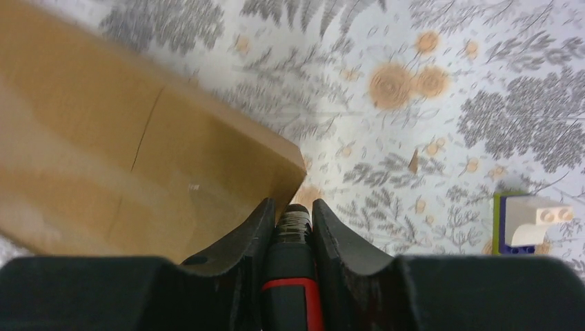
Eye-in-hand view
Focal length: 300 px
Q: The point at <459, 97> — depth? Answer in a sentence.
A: Along the camera's viewing axis, the point at <459, 97> is 0.302 m out.
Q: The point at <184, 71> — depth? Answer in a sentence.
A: Along the camera's viewing axis, the point at <184, 71> is 0.296 m out.
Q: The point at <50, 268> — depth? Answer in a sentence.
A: Along the camera's viewing axis, the point at <50, 268> is 0.034 m out.
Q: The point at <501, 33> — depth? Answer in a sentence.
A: Along the camera's viewing axis, the point at <501, 33> is 0.294 m out.
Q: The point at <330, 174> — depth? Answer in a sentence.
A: Along the camera's viewing axis, the point at <330, 174> is 0.313 m out.
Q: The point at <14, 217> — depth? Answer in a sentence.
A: Along the camera's viewing axis, the point at <14, 217> is 0.174 m out.
